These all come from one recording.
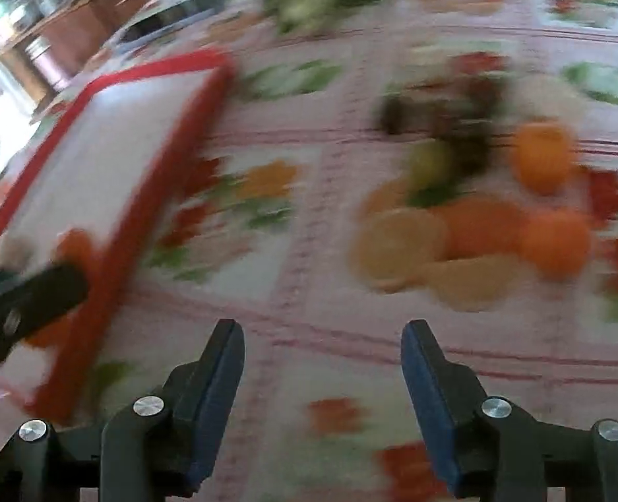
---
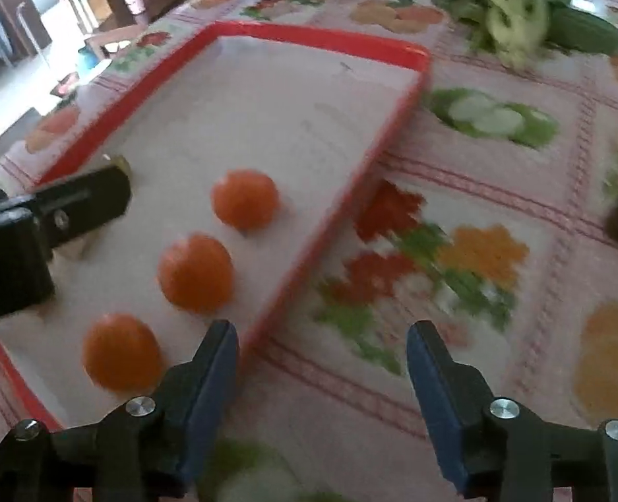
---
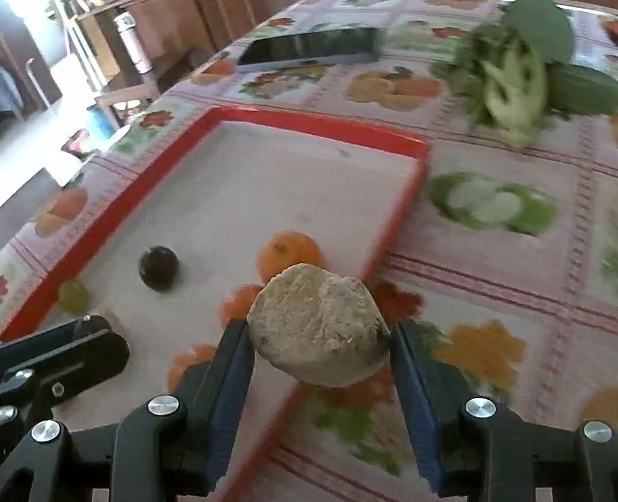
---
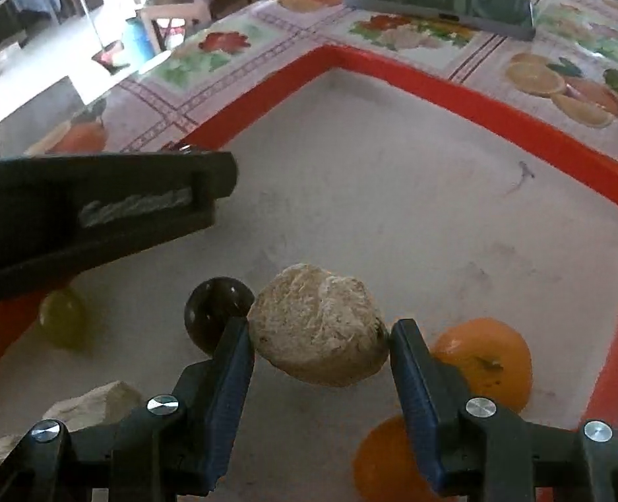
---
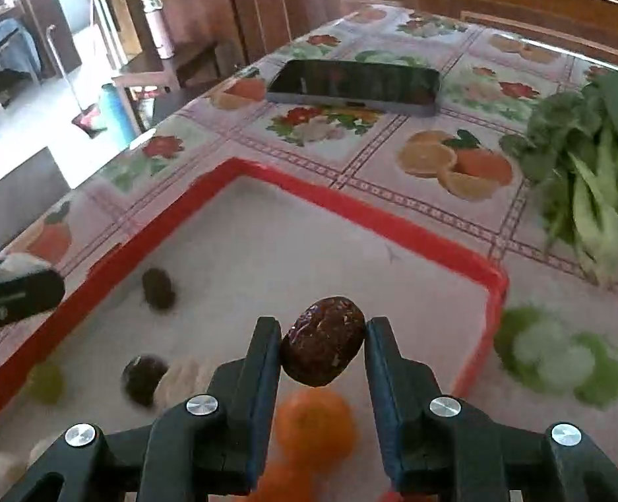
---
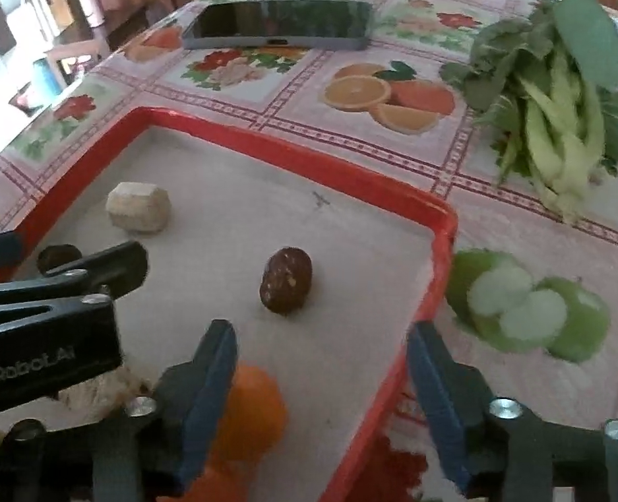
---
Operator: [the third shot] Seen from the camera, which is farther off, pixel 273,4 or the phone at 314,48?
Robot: pixel 273,4
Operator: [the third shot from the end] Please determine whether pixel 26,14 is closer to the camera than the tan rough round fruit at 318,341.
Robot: no
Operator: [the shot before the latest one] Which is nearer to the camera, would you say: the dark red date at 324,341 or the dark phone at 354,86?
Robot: the dark red date
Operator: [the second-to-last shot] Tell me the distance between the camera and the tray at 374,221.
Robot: around 22.8 cm
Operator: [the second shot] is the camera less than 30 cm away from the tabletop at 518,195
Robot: yes
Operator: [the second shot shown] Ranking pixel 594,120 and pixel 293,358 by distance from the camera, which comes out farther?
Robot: pixel 594,120
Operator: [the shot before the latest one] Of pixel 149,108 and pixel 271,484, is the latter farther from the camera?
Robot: no
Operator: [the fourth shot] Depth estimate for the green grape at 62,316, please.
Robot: around 14.6 cm
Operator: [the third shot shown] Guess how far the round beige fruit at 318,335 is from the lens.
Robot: around 11.2 cm
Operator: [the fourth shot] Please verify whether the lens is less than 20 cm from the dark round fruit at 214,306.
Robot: yes
